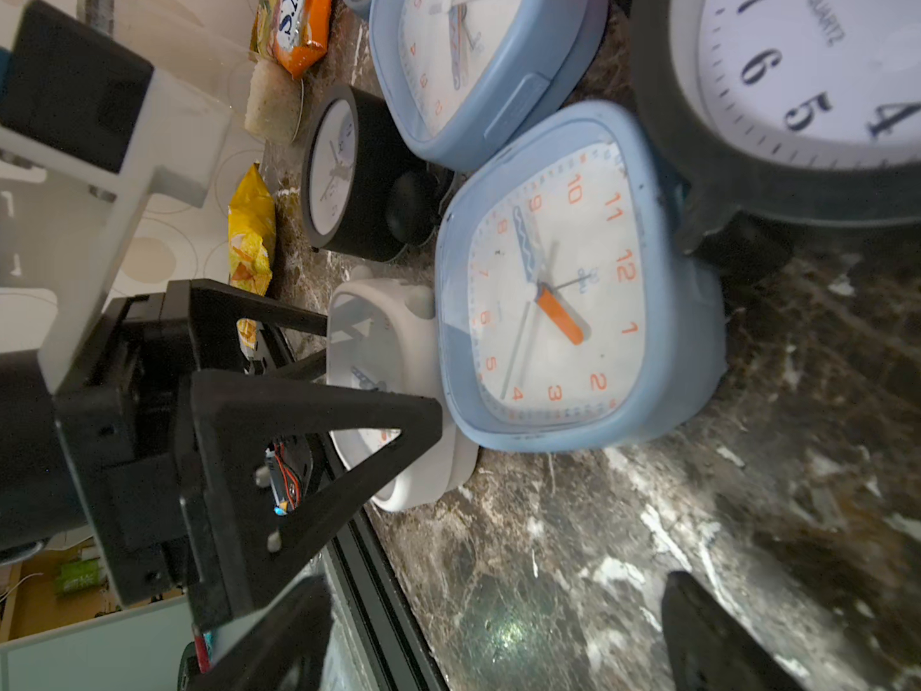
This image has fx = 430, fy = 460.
If x runs from the photo's left edge rightward, is the white square alarm clock near (388,345)'s x minus the light blue square clock near (559,286)'s x negative? -> Yes
If this photo were rotated a quarter turn counterclockwise, would the light blue square clock near (559,286) end up below or above the white square alarm clock near (388,345)? -> Above
